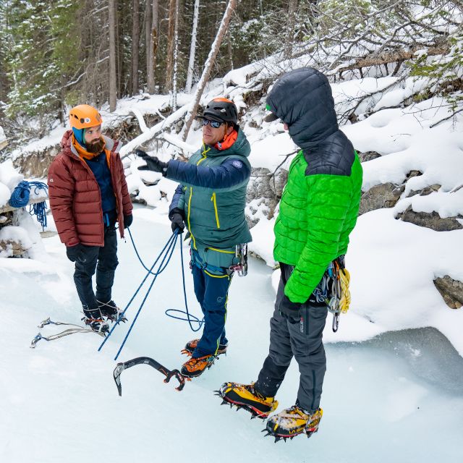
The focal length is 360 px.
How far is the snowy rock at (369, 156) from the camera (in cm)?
554.3
